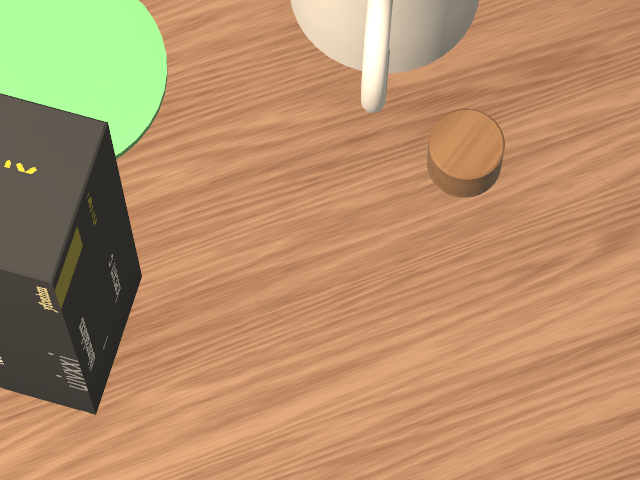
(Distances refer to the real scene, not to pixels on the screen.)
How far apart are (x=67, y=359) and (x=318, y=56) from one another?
0.198 meters

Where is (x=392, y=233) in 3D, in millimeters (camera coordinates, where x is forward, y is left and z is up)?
(1010, -30, 3)

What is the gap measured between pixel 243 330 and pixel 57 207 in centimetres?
17.9

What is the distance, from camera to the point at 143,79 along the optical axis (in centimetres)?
102.9

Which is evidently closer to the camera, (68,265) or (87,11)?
(68,265)

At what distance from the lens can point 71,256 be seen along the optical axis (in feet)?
2.775

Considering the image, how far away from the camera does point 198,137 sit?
1025mm

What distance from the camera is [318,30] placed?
1020 millimetres

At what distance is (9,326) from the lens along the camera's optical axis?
0.894 m

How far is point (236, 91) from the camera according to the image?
40.63 inches

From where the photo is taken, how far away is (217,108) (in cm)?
102.9

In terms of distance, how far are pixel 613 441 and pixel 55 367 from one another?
0.228m

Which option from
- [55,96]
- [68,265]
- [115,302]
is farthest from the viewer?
[55,96]

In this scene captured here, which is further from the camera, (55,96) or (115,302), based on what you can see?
(55,96)

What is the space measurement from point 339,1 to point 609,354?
0.594ft

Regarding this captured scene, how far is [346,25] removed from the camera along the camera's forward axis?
3.271ft

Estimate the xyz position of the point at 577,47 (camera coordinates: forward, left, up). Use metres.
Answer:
(1.038, -0.110, 0.082)

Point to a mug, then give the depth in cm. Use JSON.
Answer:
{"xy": [380, 20], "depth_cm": 95.0}
